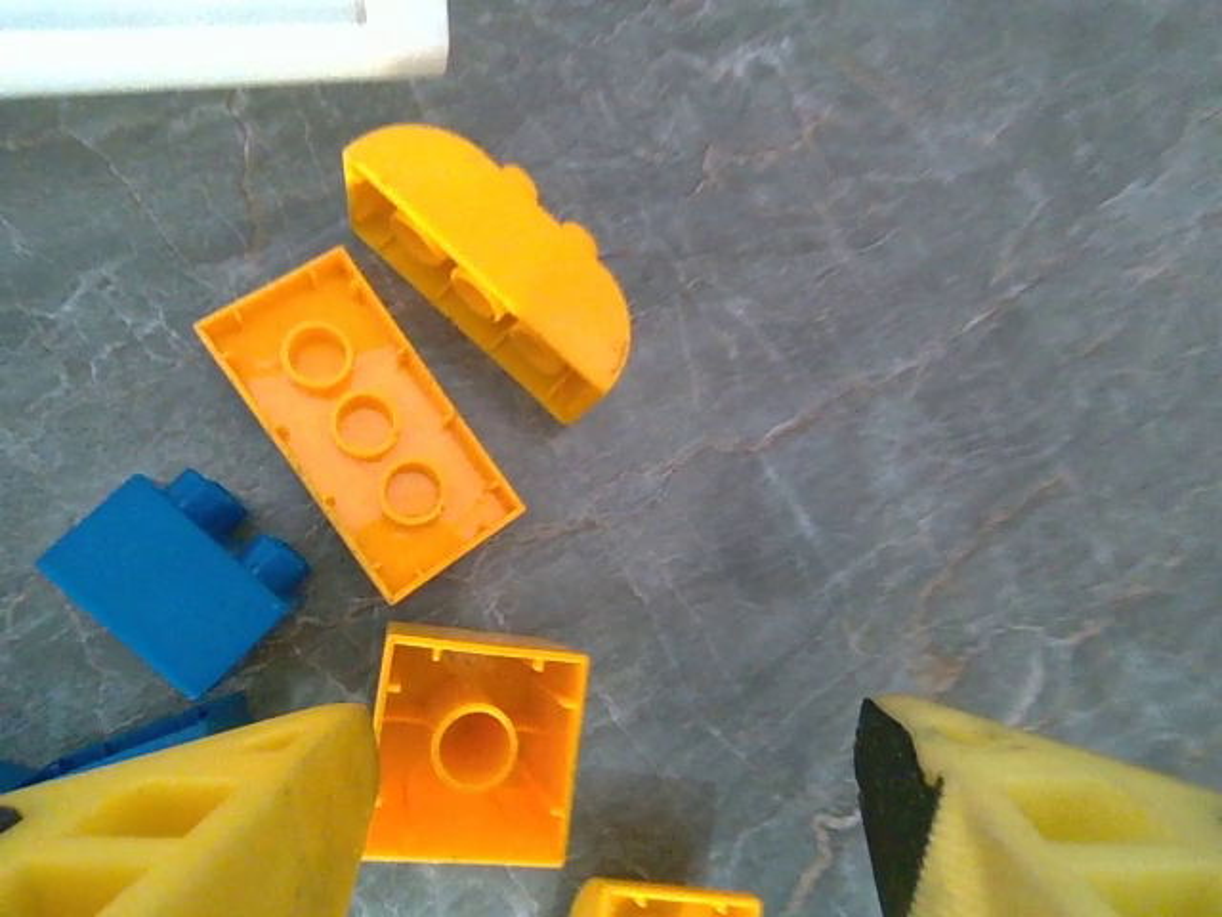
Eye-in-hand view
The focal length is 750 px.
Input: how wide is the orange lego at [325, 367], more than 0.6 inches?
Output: yep
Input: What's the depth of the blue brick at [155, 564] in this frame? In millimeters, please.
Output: 115 millimeters
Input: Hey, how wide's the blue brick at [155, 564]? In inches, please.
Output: 1.2 inches
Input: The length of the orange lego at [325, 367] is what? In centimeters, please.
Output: 6.3 centimeters
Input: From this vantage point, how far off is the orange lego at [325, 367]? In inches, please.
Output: 5.8 inches
